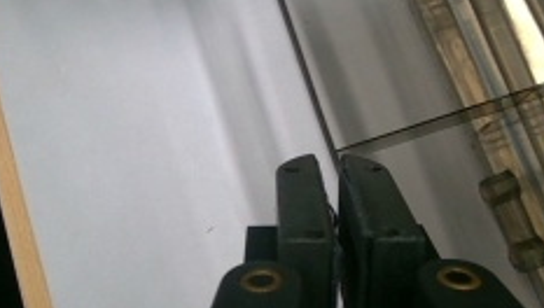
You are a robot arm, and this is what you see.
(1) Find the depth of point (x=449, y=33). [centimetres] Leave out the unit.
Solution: 19
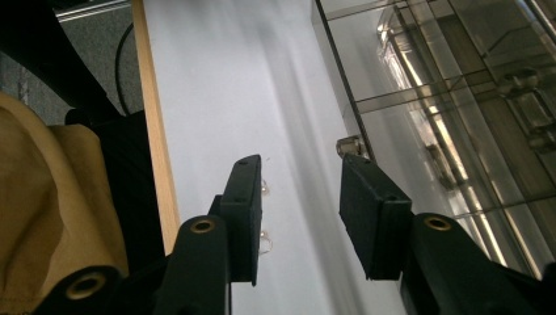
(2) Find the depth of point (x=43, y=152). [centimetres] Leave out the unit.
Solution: 23
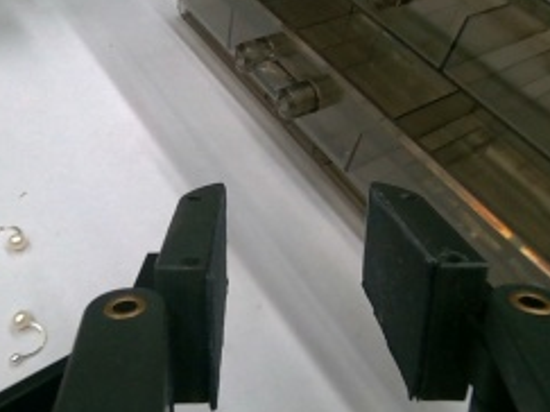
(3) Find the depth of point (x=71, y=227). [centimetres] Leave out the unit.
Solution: 18
